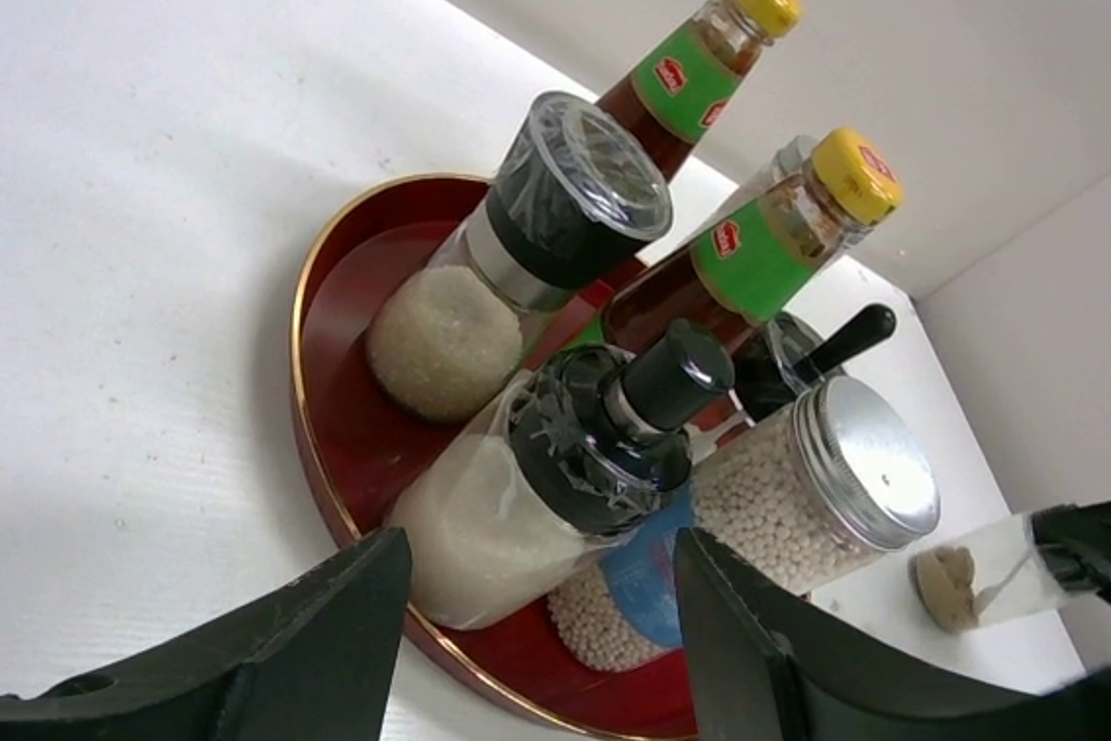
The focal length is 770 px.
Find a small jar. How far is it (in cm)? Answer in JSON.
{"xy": [823, 489], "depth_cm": 22.9}
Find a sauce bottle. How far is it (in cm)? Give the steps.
Position in the image: (737, 273)
Opposite edges: (713, 228), (777, 315)
Size in pixels = √((777 − 713)² + (315 − 228)²) = 108 px
Physical size ≈ 3.8 cm
Distance from the camera = focal length × physical size ÷ size in pixels = 770 × 3.8 ÷ 108 = 27.1 cm
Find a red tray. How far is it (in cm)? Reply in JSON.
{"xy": [363, 447], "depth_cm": 30.7}
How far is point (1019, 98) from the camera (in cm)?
70.0
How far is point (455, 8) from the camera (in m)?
0.534
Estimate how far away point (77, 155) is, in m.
0.291
